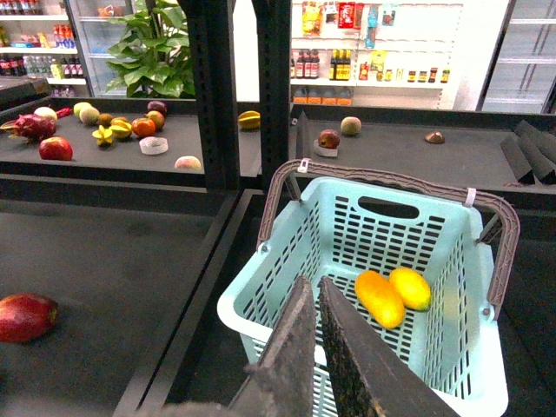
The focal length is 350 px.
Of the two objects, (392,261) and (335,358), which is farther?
(392,261)

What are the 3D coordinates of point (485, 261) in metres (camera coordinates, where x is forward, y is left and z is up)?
(0.436, -0.263, -0.061)

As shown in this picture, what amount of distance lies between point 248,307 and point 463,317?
26.4 cm

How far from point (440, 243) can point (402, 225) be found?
70 millimetres

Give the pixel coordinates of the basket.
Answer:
(396, 185)

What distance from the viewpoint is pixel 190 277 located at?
2.054 feet

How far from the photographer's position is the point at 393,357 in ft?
0.209

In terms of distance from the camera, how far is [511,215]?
0.366 metres

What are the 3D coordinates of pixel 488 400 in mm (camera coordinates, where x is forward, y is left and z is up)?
(299, -184, -163)

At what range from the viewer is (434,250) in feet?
2.038

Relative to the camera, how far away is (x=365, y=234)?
662 mm

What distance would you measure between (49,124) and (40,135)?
5.9 centimetres

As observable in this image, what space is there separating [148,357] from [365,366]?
1.666ft

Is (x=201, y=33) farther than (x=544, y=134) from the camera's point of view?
No

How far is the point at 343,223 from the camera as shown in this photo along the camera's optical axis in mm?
669

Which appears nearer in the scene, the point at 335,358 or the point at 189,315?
the point at 335,358

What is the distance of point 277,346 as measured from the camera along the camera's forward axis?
67mm

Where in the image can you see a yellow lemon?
[410, 288]

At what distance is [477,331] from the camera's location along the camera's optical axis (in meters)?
0.366
